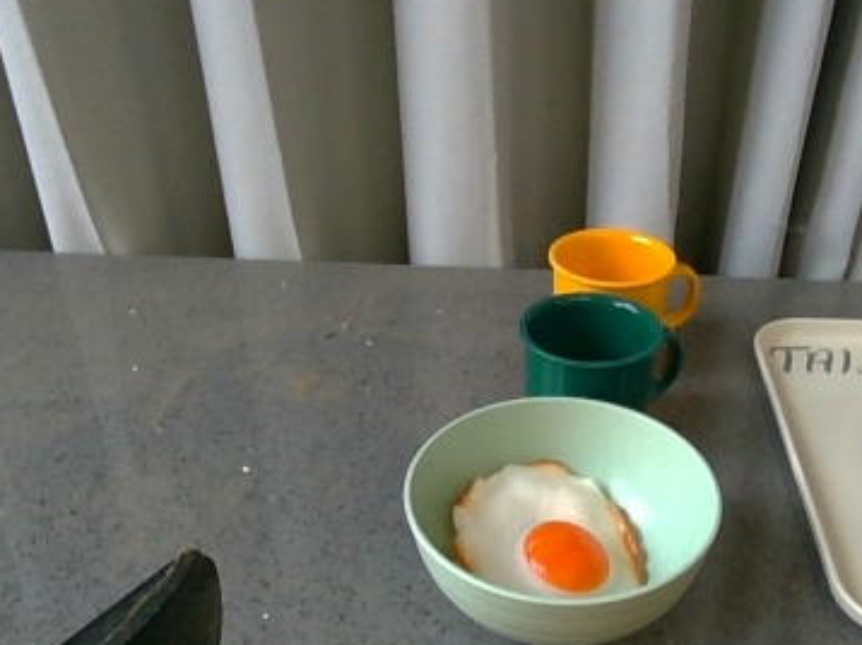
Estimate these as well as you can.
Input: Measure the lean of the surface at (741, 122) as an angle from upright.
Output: 3 degrees
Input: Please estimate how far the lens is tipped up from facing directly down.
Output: 62 degrees
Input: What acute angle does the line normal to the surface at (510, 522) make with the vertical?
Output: 10 degrees
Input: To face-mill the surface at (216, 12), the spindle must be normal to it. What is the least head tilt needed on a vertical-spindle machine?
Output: 83 degrees
